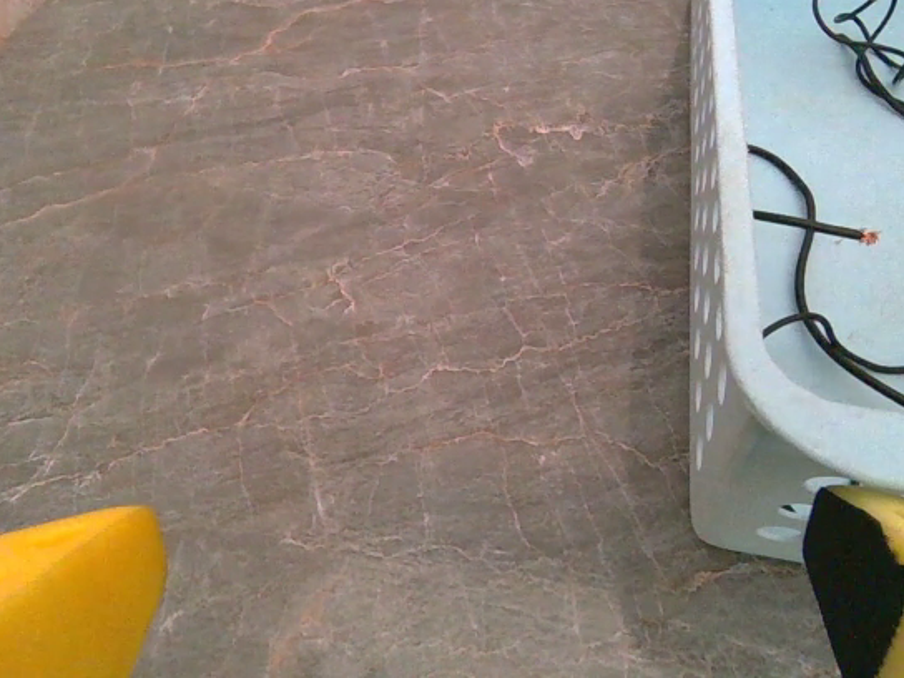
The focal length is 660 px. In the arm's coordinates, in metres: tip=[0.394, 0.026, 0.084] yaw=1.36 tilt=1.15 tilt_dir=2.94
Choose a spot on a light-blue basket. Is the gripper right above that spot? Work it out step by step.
Light-blue basket: pixel (786, 427)
Where the gripper would land: (498, 633)
Gap right in the image: about 0.041 m
Gap up in the image: about 0.007 m
Image right, in the arm's axes = (cos(yaw), sin(yaw)) = (cos(1.36), sin(1.36)) = (0.209, 0.978)
Image up, in the arm's axes = (-sin(yaw), cos(yaw)) = (-0.978, 0.209)
Move = gap right * image right + gap up * image up = 0.041 * (0.209, 0.978) + 0.007 * (-0.978, 0.209) = (0.002, 0.042) m
Goal = tip + move = (0.394, 0.026) + (0.002, 0.042) = (0.396, 0.068) m
Distance to move = sqrt(0.002^2 + 0.042^2) = 0.042 m
Lined up (within 0.02 m)? 0.042 >= 0.02, so no
